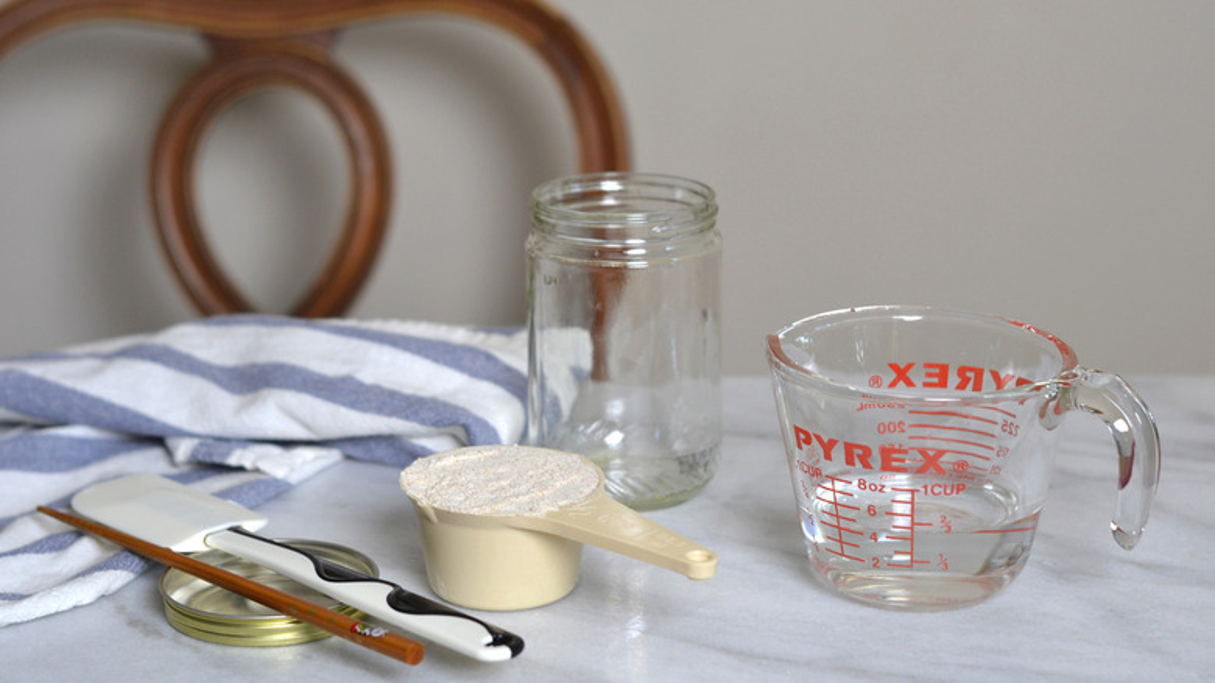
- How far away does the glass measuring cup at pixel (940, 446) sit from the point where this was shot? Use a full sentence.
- Measured from the camera, the glass measuring cup at pixel (940, 446) is 61.7 cm away.
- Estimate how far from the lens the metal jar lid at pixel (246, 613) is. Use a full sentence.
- Seen from the camera, the metal jar lid at pixel (246, 613) lies at a depth of 62.0 cm.
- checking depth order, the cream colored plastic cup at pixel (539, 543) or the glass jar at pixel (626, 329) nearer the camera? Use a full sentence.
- Of the cream colored plastic cup at pixel (539, 543) and the glass jar at pixel (626, 329), the lower depth value goes to the cream colored plastic cup.
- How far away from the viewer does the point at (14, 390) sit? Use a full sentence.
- The estimated depth of the point at (14, 390) from the camera is 77.6 cm.
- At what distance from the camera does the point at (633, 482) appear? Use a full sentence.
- Seen from the camera, the point at (633, 482) lies at a depth of 71.0 cm.
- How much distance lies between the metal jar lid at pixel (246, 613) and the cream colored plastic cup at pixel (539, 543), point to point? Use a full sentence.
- Taking depth into account, the metal jar lid at pixel (246, 613) and the cream colored plastic cup at pixel (539, 543) are 9.6 cm apart.
